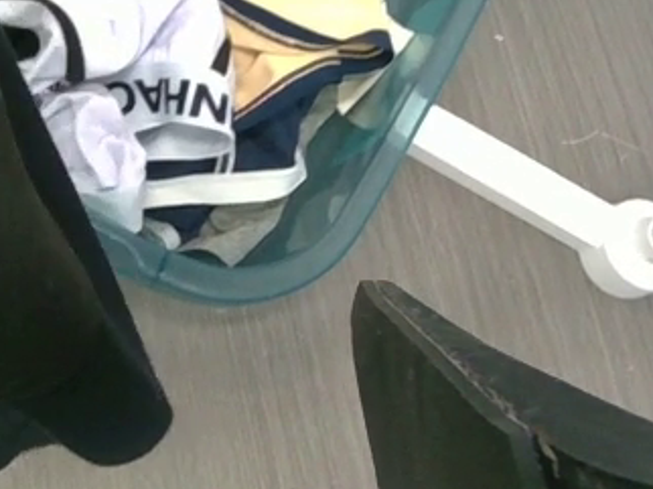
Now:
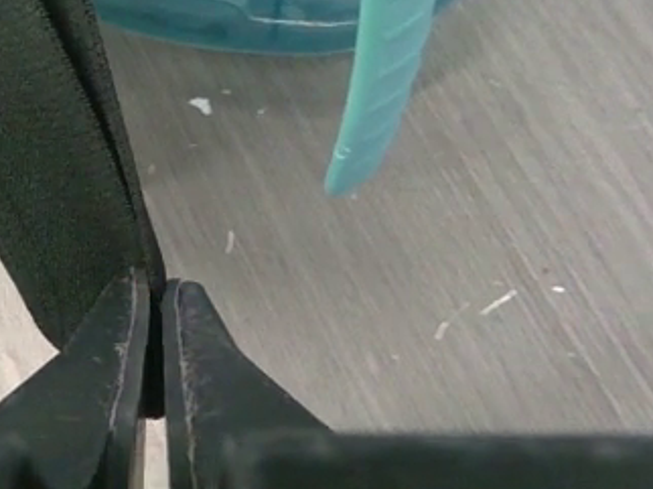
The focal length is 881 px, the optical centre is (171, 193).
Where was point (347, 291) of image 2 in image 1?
[144, 468]
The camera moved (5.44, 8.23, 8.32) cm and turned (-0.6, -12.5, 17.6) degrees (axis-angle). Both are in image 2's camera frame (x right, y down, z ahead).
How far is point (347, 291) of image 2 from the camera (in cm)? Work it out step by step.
Match in image 1: (144, 468)
Lens distortion: small
With the camera's turn undone = (144, 468) rotated by (0.6, 12.5, -17.6) degrees = (421, 431)
Disparity in y = 431 - 291 = 140 px
Pixels from centre = 431 - 193 = 238 px
Depth = (focal length × move down - pixels from centre × move ahead) / disparity = (881 × 8.23 - 238 × 8.32) / 140 = (7250.63 - 1980.16) / 140 = 5270.47 / 140 = 37.6 cm
